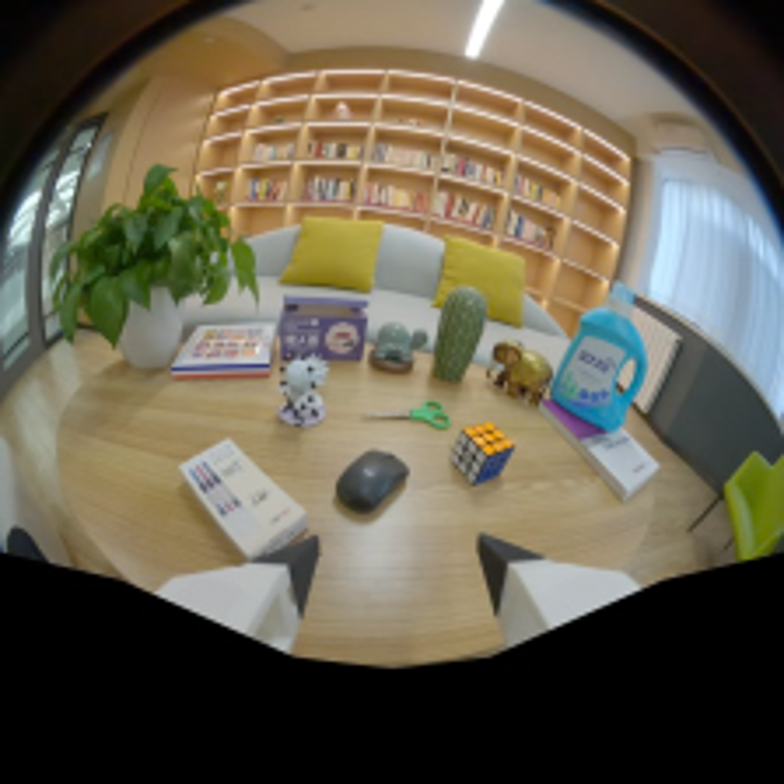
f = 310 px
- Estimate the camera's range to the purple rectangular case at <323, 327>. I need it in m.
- 0.535 m
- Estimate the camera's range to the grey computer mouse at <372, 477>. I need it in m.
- 0.310 m
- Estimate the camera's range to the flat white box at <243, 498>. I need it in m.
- 0.261 m
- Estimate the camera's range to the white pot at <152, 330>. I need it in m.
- 0.397 m
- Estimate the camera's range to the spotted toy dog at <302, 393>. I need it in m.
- 0.375 m
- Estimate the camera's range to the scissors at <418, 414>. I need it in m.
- 0.468 m
